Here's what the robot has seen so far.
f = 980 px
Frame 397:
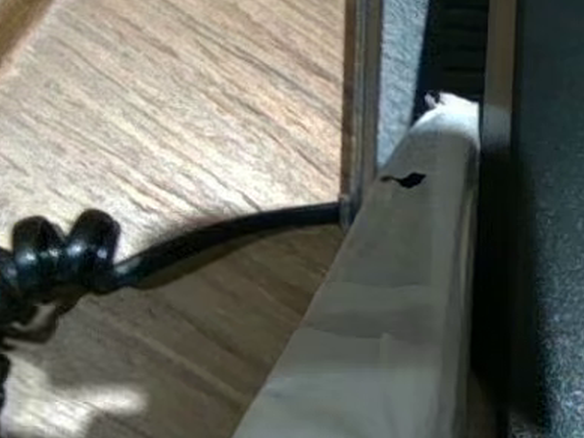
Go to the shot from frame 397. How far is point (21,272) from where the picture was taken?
It's about 21.8 cm away.
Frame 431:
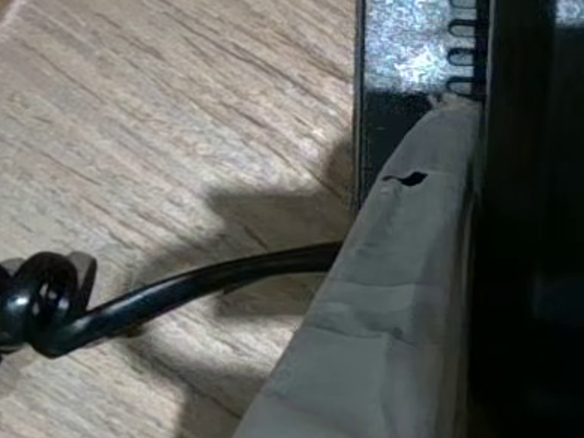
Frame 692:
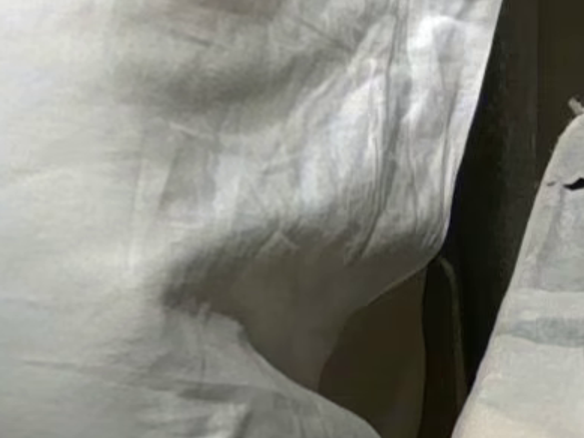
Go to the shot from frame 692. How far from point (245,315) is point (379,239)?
My estimate is 5.6 cm.
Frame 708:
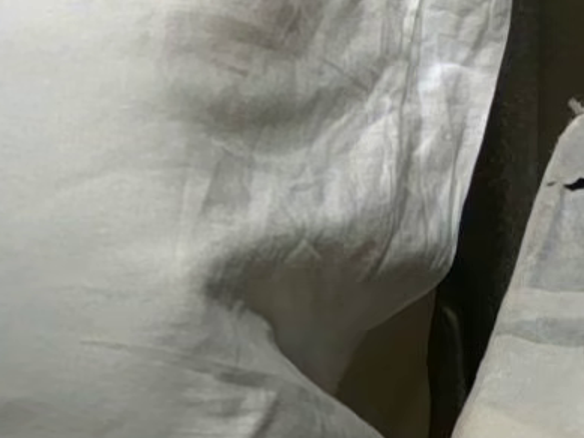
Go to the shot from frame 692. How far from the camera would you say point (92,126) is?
The camera is 25.2 cm from point (92,126).
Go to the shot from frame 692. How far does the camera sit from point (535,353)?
Depth: 8.8 cm.
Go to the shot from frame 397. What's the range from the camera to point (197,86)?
It's roughly 23.4 cm from the lens.
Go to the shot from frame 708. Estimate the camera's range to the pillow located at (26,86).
28.6 cm or so.
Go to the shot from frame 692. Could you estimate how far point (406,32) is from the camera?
Depth: 35.8 cm.
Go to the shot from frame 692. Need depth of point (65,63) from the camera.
About 25.5 cm from the camera.
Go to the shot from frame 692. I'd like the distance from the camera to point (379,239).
It's 31.7 cm away.
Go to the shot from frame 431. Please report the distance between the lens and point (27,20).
Close to 19.6 cm.
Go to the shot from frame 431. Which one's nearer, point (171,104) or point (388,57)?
Point (388,57) is closer.
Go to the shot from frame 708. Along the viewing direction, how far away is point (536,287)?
About 9.6 cm.
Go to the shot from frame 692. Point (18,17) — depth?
I'd say 25.9 cm.
